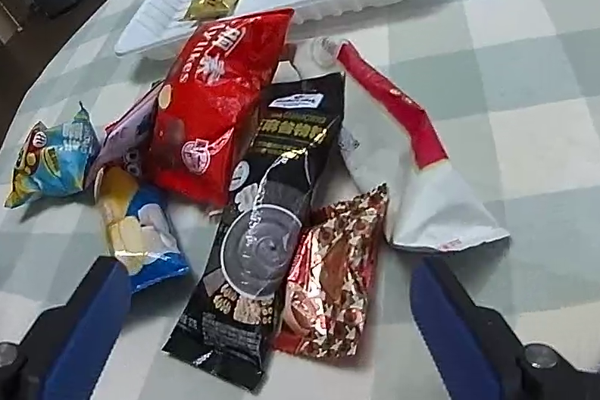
Q1. How long would a straight line from the black grain-snack pouch @ [225, 331] to the copper foil packet @ [330, 276] be?
A. 77 mm
B. 50 mm
A1. B

Q2. Next: overall length of the red bag @ [225, 64].
A. 36 mm
B. 62 mm
C. 105 mm
A2. C

Q3. how wide the red bag @ [225, 64] is?
A. 52 mm
B. 20 mm
C. 84 mm
D. 33 mm
A3. A

Q4. ok so the copper foil packet @ [330, 276] and the red bag @ [225, 64], which one is further away from the camera in this shot
A. the red bag
B. the copper foil packet
A4. A

Q5. Depth estimate for the black grain-snack pouch, please.
A. 91 mm
B. 45 mm
C. 374 mm
D. 184 mm
A5. D

